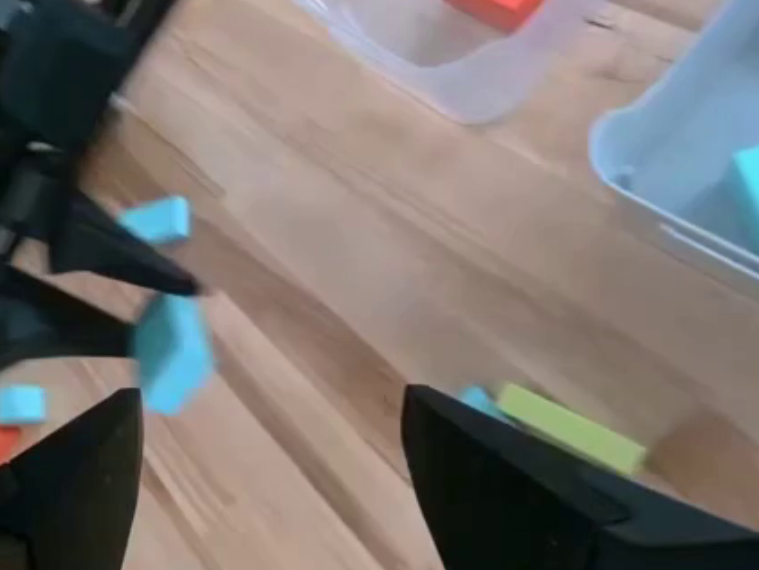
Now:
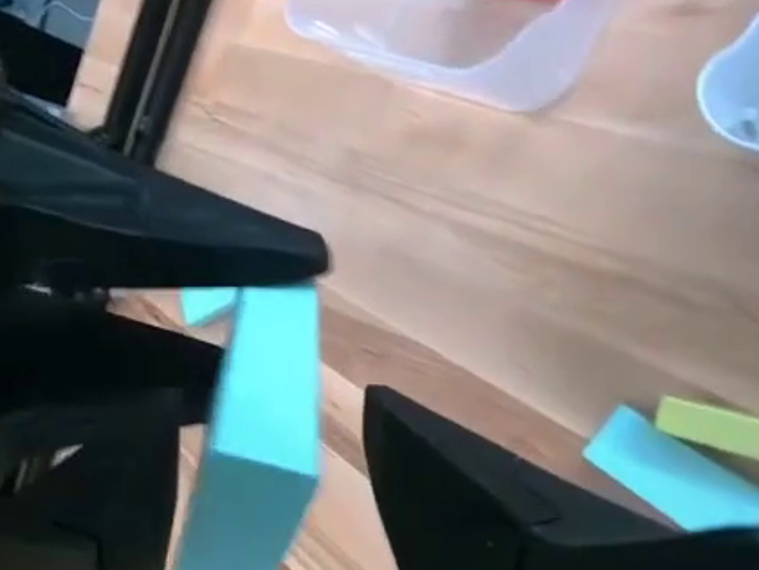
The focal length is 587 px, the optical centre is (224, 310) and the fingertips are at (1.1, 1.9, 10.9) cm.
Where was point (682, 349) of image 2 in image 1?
[531, 349]
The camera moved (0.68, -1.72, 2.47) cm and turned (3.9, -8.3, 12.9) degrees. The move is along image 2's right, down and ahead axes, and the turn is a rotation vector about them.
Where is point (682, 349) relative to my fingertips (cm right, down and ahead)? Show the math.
Same point in image 1: (531, 349)
Lens distortion: small
With the camera's turn undone = (531, 349) rotated by (-3.9, 8.3, -12.9) degrees = (655, 308)
Parallax in y = 308 - 349 = -41 px
Pixels from centre = 308 - 310 = -2 px
Depth = (focal length × move down - pixels from centre × move ahead) / parallax = (587 × (-1.72) - (-2) × 2.47) / (-41) = (-1009.64 - (-4.94)) / (-41) = -1004.7 / (-41) = 24.5 cm
Right of the camera ≈ 19.4 cm
Down from the camera ≈ 1.6 cm
Offset = (right, down, depth) - fingertips = (19.4, 1.6, 24.5) - (1.1, 1.9, 10.9) = (18.3, -0.3, 13.6) cm
If I closed now, would that point be between the fingertips? no
